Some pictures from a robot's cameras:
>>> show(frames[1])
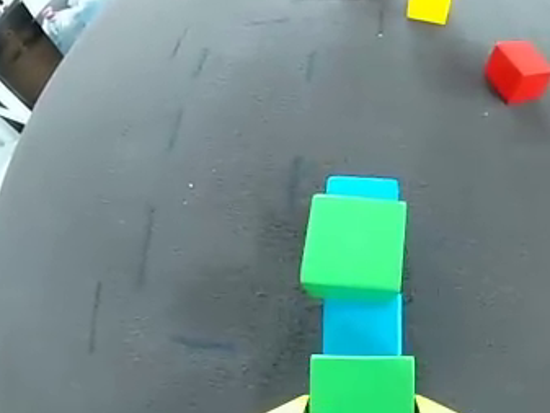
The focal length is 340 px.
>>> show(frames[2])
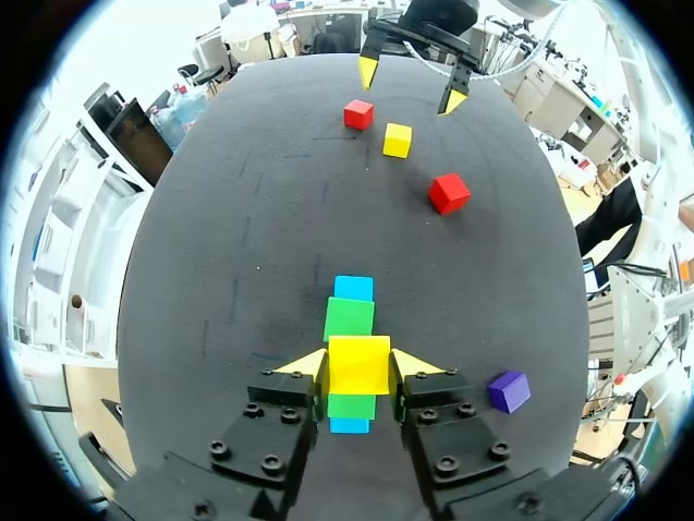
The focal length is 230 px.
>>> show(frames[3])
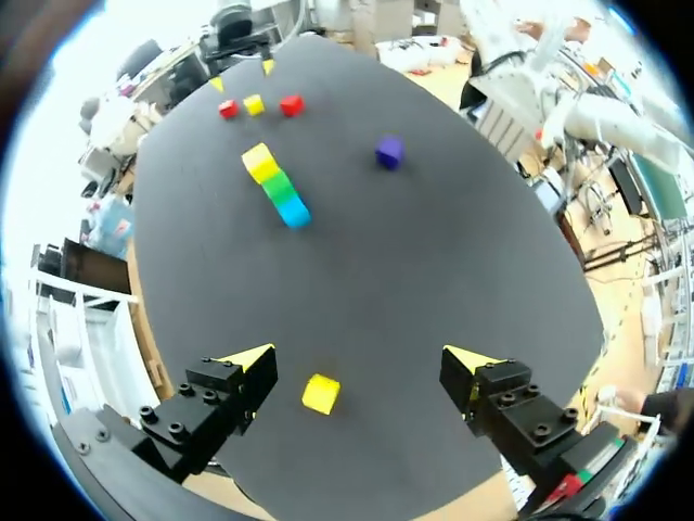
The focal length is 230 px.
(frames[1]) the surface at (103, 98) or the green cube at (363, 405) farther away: The surface at (103, 98).
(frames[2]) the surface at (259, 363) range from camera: 18.9 centimetres.
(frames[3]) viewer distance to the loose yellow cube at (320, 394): 21.7 centimetres.
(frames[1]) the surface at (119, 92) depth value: 26.0 centimetres.
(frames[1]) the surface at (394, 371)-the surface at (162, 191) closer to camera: The surface at (394, 371).
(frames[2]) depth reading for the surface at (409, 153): 26.7 centimetres.
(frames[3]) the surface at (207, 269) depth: 28.6 centimetres.
